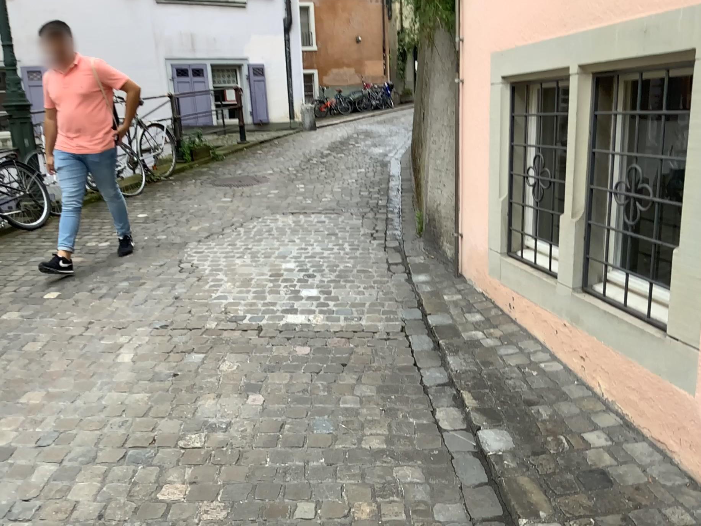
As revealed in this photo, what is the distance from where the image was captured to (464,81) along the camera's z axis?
11.2ft

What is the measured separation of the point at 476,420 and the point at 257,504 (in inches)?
34.9

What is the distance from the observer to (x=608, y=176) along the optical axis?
2.52 meters

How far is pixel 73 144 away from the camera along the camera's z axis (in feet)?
13.7

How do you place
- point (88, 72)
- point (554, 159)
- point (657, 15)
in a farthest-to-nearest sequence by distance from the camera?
point (88, 72) > point (554, 159) > point (657, 15)

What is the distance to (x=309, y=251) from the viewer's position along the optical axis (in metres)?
4.44

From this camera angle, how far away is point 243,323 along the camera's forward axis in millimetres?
3327

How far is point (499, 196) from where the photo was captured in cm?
326

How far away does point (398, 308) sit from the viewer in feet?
11.2

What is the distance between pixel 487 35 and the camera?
3.09 metres

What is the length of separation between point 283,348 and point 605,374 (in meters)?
1.47

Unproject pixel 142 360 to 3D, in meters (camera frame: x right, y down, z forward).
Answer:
(-1.01, 0.47, 2.96)

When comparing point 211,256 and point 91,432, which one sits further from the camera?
point 211,256

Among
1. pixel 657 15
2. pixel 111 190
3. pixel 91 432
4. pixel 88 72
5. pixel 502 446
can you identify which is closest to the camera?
pixel 657 15

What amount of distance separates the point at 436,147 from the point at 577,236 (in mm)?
1800

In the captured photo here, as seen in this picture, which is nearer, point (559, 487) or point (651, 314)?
point (559, 487)

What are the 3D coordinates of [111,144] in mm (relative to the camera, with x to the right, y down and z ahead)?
(-1706, -843, 4356)

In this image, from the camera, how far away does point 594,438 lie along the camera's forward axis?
2.19 metres

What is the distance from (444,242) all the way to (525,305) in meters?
1.17

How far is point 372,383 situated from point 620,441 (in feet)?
3.33

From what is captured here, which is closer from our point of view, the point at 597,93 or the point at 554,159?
the point at 597,93

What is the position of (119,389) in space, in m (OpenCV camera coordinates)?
(-1.02, 0.56, 2.71)

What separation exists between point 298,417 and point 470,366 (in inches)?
32.0
